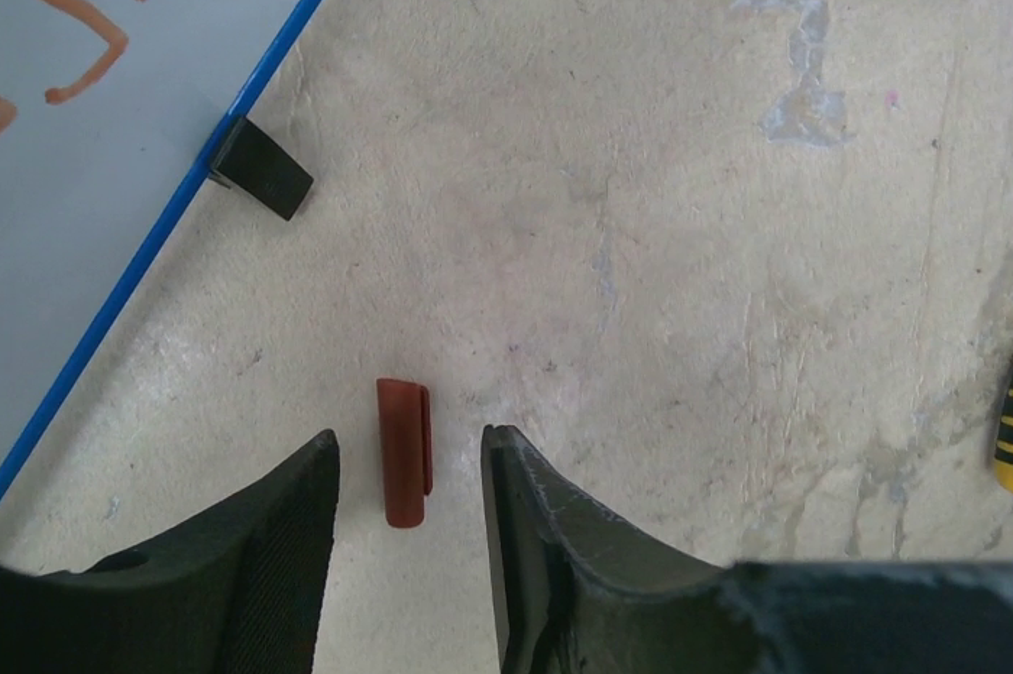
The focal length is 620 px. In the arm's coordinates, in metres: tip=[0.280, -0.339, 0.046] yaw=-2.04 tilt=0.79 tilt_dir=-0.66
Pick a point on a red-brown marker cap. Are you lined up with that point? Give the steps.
Red-brown marker cap: at (404, 407)
Spot straight below the gripper: (407, 415)
Offset right in the image ≈ -0.001 m
Offset up in the image ≈ 0.003 m
Image right, in the arm's axes = (cos(yaw), sin(yaw)) = (cos(-2.04), sin(-2.04)) = (-0.452, -0.892)
Image up, in the arm's axes = (-sin(yaw), cos(yaw)) = (0.892, -0.452)
Move = offset right × image right + offset up × image up = -0.001 × (-0.452, -0.892) + 0.003 × (0.892, -0.452) = (0.003, 0.000) m
Goal = tip + move = (0.280, -0.339) + (0.003, 0.000) = (0.283, -0.339) m
Length of the move = √(0.003² + 0.000²) = 0.003 m
Lined up (within 0.02 m)? 0.003 < 0.02, so yes
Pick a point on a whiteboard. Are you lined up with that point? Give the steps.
Whiteboard: at (32, 96)
Spot straight below the gripper: (407, 415)
Offset right in the image ≈ -0.065 m
Offset up in the image ≈ 0.064 m
Image right, in the arm's axes = (cos(yaw), sin(yaw)) = (cos(-2.04), sin(-2.04)) = (-0.452, -0.892)
Image up, in the arm's axes = (-sin(yaw), cos(yaw)) = (0.892, -0.452)
Move = offset right × image right + offset up × image up = -0.065 × (-0.452, -0.892) + 0.064 × (0.892, -0.452) = (0.086, 0.029) m
Goal = tip + move = (0.280, -0.339) + (0.086, 0.029) = (0.366, -0.310) m
Length of the move = √(0.086² + 0.029²) = 0.091 m
Lined up (within 0.02 m)? 0.091 ≥ 0.02, so no
